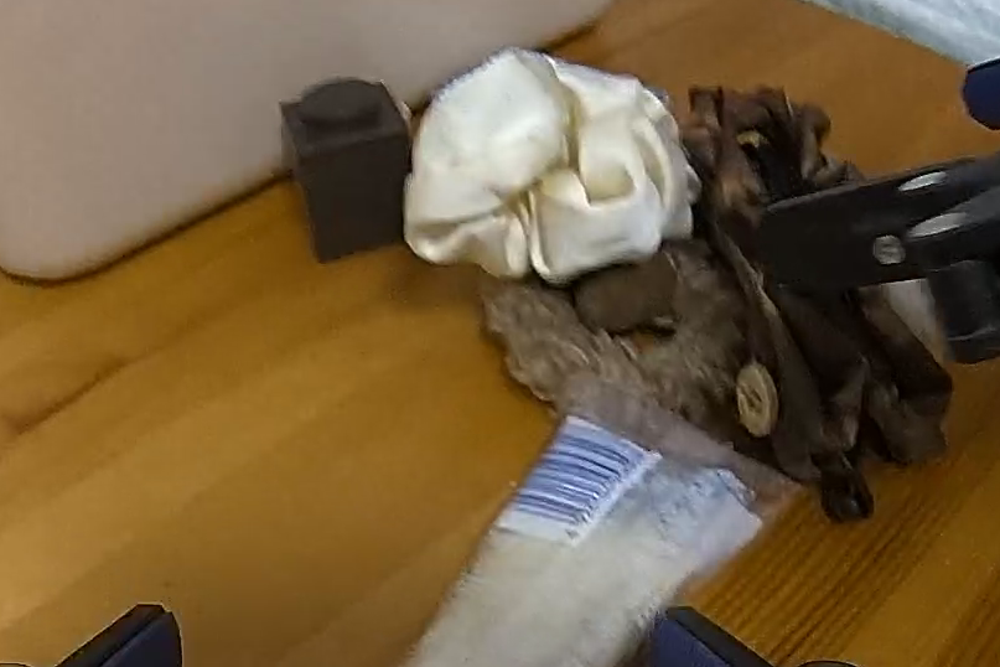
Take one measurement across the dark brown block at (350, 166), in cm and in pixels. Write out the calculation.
Physical size ≈ 5.1 cm
Opposite edges: (341, 78), (359, 253)
Size in pixels = √((359 - 341)² + (253 - 78)²) = 176 px
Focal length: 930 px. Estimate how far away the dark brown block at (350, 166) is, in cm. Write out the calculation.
Depth = focal length · physical size / size in pixels = 930 · 5.1 / 176 = 26.9 cm
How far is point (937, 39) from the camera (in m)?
0.416
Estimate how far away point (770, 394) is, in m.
0.183
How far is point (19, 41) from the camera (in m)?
0.208
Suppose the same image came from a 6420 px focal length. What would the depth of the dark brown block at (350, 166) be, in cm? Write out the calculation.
Depth = focal length · physical size / size in pixels = 6420 · 5.1 / 176 = 186.0 cm
